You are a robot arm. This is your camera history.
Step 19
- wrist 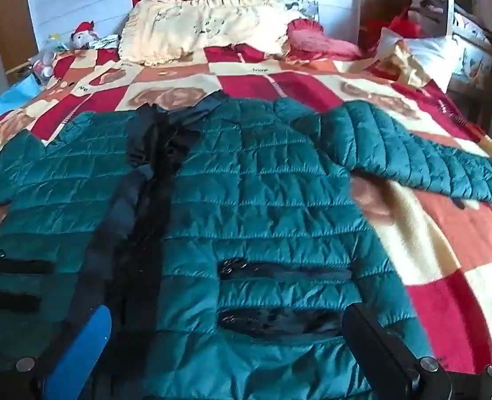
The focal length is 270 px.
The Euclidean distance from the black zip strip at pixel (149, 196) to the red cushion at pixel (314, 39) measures 42.5 inches.
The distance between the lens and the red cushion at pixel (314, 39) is 39.6 inches.
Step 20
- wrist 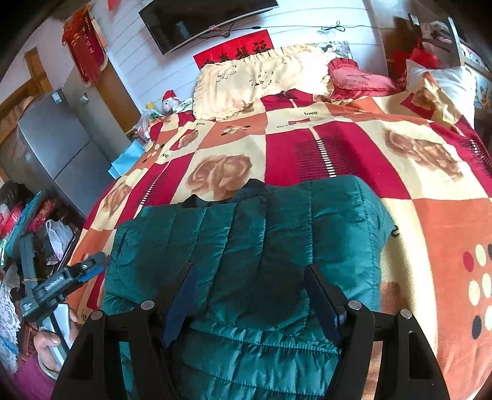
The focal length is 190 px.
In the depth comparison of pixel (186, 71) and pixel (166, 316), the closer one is pixel (166, 316).
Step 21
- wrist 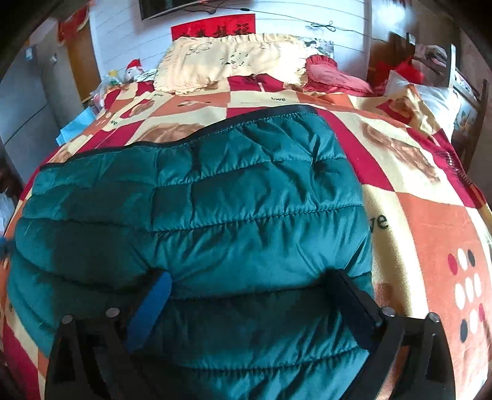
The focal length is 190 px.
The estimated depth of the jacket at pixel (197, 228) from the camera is 4.1 inches.
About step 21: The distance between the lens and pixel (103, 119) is 24.1 inches.
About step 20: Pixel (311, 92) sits 28.2 inches from the camera.
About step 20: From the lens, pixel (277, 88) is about 30.2 inches away.
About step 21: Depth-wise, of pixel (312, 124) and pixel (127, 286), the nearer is pixel (127, 286).
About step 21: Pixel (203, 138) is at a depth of 5.6 inches.
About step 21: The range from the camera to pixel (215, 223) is 4.1 inches.
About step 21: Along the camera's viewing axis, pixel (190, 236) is 4.0 inches out.
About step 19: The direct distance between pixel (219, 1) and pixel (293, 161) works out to 47.9 inches.
